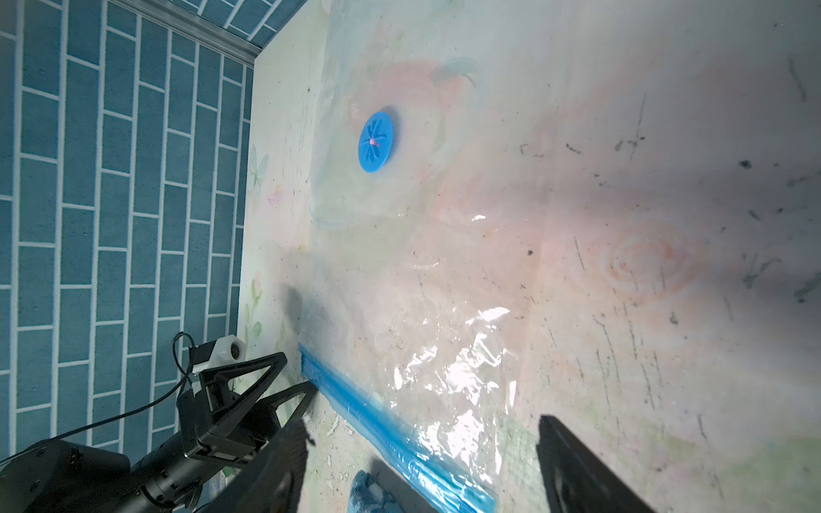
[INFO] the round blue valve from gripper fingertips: 0.262 m
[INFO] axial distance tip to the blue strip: 0.058 m
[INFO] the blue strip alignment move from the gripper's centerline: 0.024 m to the right, 0.142 m down
